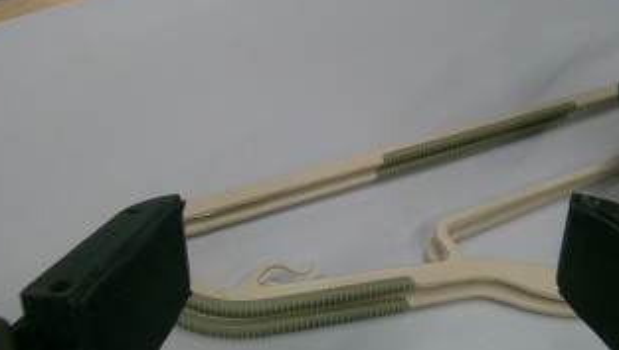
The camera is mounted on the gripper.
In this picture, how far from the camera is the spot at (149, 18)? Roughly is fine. 37 centimeters
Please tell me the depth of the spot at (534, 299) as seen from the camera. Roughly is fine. 19 centimeters
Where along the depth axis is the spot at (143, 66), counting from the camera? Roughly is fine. 32 centimeters
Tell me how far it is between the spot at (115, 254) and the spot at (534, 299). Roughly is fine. 18 centimeters
